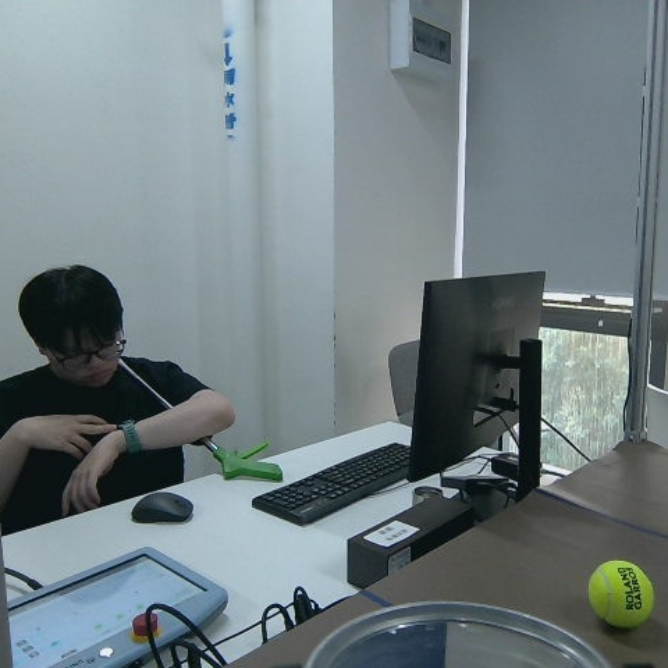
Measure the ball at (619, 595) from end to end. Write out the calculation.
Physical size: about 6.5 cm
Edges: (599, 616), (642, 572)
Apparent size = sqrt((642 - 599)^2 + (616 - 572)^2) = 62 px
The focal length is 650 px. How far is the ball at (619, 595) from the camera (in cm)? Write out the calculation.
Distance = focal length * physical size / apparent size = 650 * 6.5 / 62 = 68.1 cm
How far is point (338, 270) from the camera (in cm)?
241.3
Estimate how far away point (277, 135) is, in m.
2.474
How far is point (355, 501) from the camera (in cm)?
126.2
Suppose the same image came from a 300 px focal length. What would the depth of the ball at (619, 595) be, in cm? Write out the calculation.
Distance = focal length * physical size / apparent size = 300 * 6.5 / 62 = 31.5 cm
